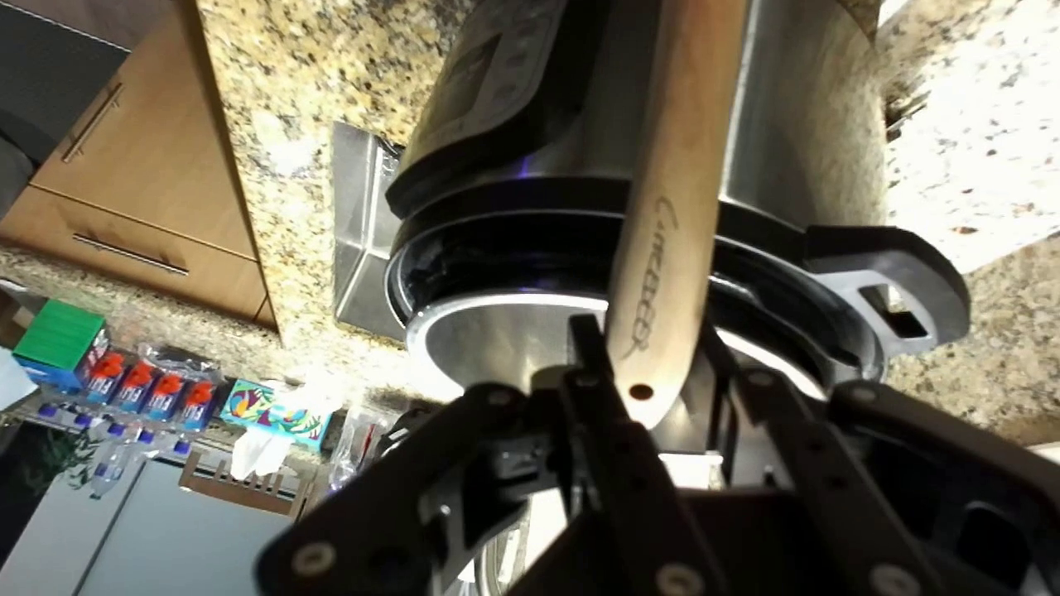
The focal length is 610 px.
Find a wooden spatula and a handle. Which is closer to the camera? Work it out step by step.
Wooden spatula: pixel (660, 271), depth ≈ 14.5 cm
Handle: pixel (119, 88), depth ≈ 124.5 cm
Comparison: 14.5 < 124.5
Answer: wooden spatula
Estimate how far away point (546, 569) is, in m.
0.082
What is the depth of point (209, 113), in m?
1.285
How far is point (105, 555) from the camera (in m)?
4.353
